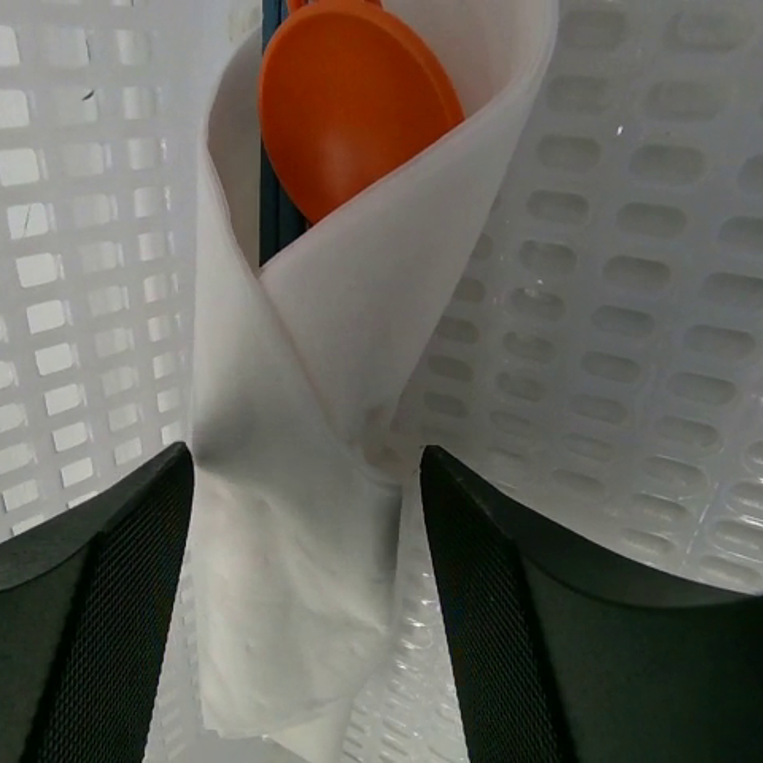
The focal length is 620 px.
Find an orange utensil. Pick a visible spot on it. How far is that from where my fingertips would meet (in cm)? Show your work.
Where the fingertips would meet: pixel (303, 456), depth ≈ 14.9 cm
Orange utensil: pixel (356, 96), depth ≈ 9.8 cm
Ahead = object depth - fingertip depth = 9.8 - 14.9 = -5.1 cm
Right of the fingertips ≈ 0.9 cm
Down from the fingertips ≈ -6.3 cm
Distance = √(ahead² + right² + down²) = √((-5.1)² + 0.9² + (-6.3)²) = 8.2 cm
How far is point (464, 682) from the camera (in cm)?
10.6
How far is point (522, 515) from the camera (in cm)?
9.8
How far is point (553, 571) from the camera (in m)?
0.074
